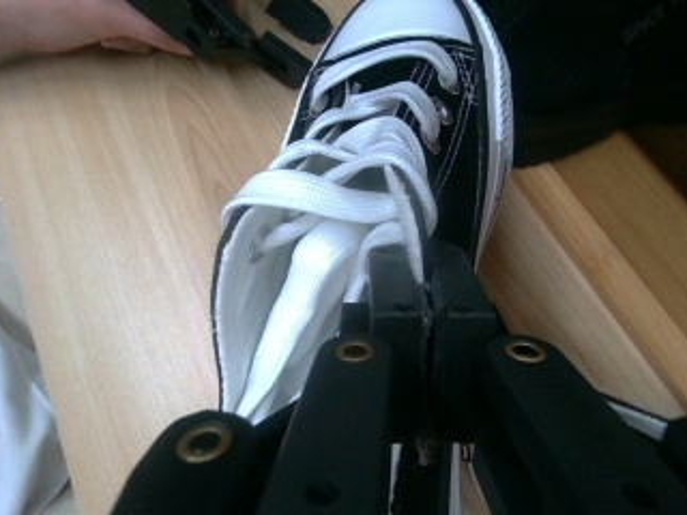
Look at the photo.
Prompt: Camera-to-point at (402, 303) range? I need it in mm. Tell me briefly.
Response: 83 millimetres, roughly.

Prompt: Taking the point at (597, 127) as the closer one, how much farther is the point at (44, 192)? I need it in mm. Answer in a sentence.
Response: Depth difference is 42 millimetres.

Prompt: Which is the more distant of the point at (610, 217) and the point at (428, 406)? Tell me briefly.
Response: The point at (610, 217).

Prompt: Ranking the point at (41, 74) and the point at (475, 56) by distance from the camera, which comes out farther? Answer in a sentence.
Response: The point at (41, 74) is the farther one.

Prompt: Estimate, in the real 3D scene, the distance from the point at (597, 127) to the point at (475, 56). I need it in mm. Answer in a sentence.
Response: That's roughly 158 millimetres.

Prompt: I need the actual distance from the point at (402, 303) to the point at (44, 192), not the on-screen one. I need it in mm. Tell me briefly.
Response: About 297 millimetres, straight-line.

